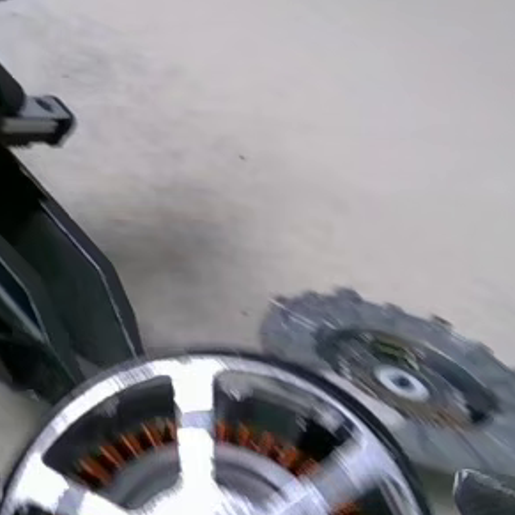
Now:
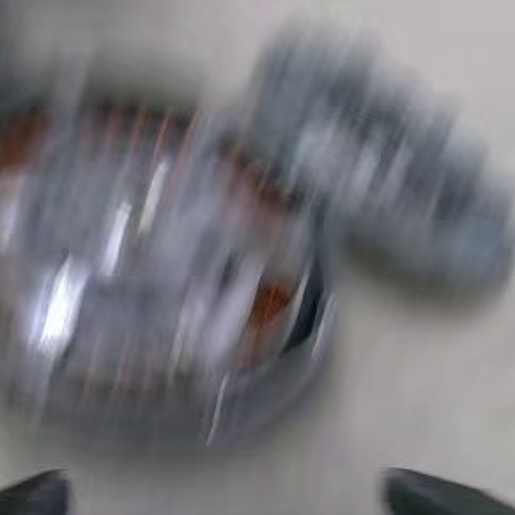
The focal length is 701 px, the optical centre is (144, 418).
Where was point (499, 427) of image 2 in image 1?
out of view
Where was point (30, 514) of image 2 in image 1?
on the gripper
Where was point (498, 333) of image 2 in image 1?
out of view
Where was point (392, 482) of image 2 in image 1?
on the gripper
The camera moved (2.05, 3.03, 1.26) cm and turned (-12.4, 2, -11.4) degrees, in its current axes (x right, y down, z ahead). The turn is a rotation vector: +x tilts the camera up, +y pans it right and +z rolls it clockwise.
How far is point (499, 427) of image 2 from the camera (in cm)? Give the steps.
Match in image 1: out of view, so can't triangulate
Depth by eye: about 17.6 cm
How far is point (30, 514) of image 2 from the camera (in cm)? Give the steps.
Match in image 1: it moves with the camera, so can't triangulate
Depth by eye: about 8.4 cm
